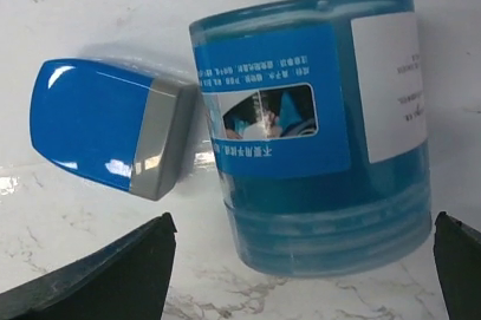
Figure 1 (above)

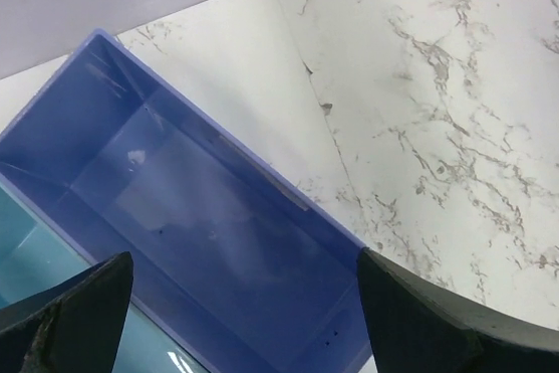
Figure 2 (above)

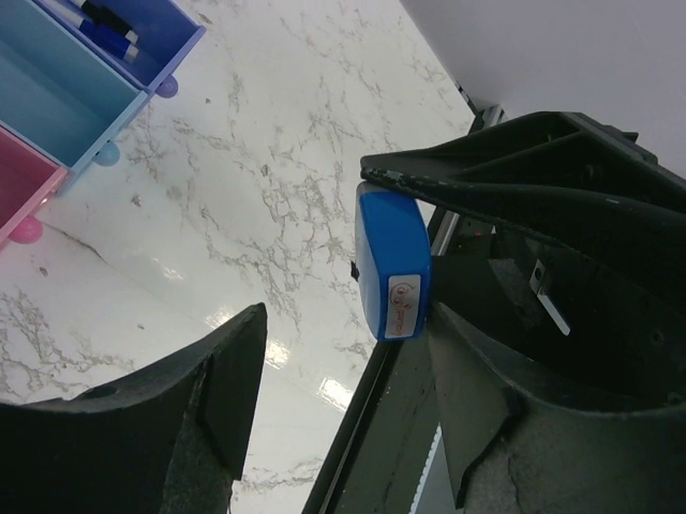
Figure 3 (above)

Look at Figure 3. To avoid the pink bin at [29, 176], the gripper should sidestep right.
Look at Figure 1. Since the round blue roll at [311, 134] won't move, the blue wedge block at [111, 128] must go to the right in the image to meet it.
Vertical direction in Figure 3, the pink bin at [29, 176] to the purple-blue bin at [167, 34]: up.
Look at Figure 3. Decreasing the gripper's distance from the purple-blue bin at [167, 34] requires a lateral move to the left.
